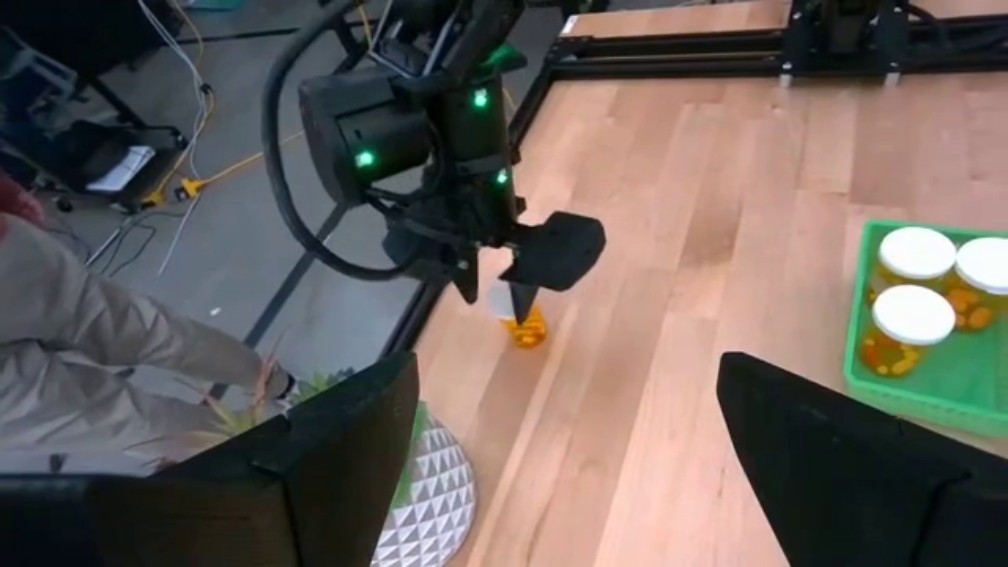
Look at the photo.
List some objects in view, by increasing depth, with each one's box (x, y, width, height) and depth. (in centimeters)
- orange pill bottle: [860, 285, 96, 93]; 35.1 cm
- green potted plant: [134, 358, 342, 209]; 35.5 cm
- white textured planter: [372, 414, 104, 153]; 36.4 cm
- orange pill bottle: [866, 227, 90, 77]; 37.4 cm
- green plastic tray: [844, 220, 164, 216]; 37.8 cm

